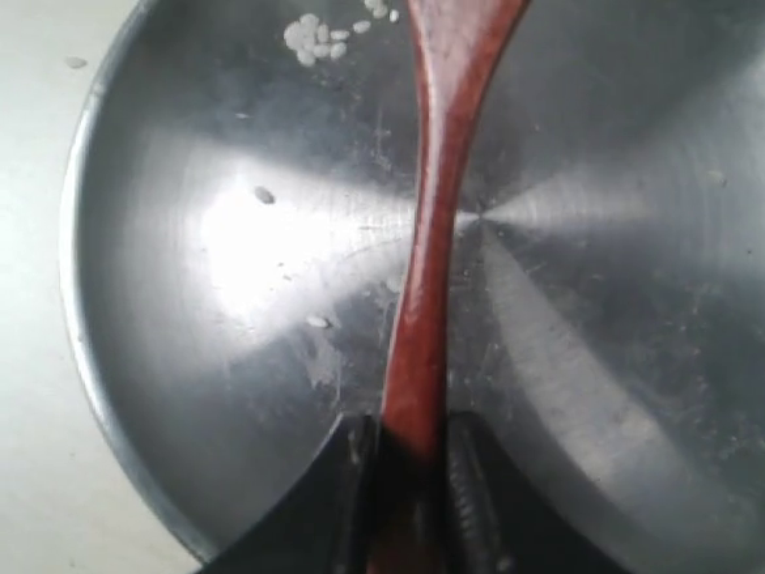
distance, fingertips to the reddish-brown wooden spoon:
75 millimetres
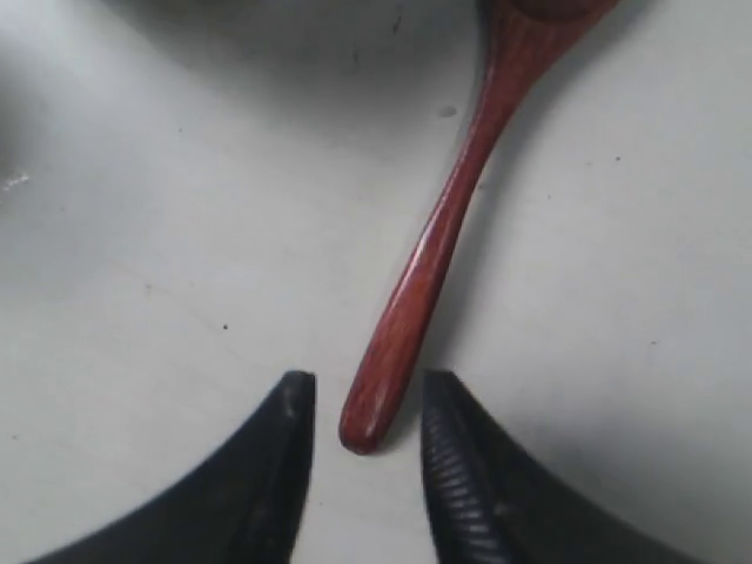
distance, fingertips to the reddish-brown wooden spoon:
106 millimetres
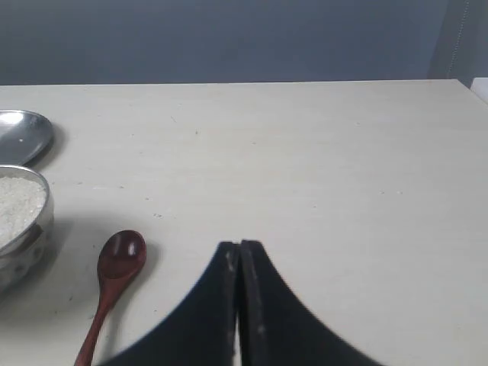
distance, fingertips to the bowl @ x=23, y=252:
234 millimetres
